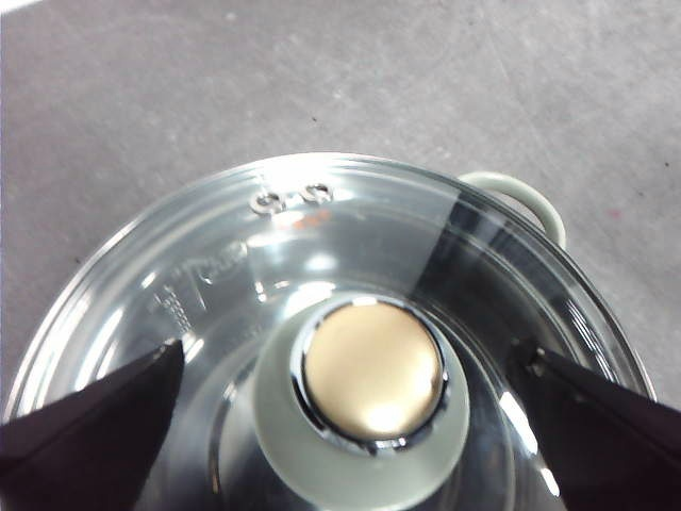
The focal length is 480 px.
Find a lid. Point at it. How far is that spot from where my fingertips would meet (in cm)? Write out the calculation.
Where the fingertips would meet: pixel (347, 353), depth ≈ 13.3 cm
Lid: pixel (388, 383), depth ≈ 13.7 cm
Ahead = object depth − fingertip depth = 13.7 − 13.3 = 0.4 cm
Right of the fingertips ≈ 1.2 cm
Down from the fingertips ≈ 0.9 cm
Distance = √(ahead² + right² + down²) = √(0.4² + 1.2² + 0.9²) = 1.6 cm
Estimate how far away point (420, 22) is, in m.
0.525
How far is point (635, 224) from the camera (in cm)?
41.9
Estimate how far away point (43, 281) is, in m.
0.346
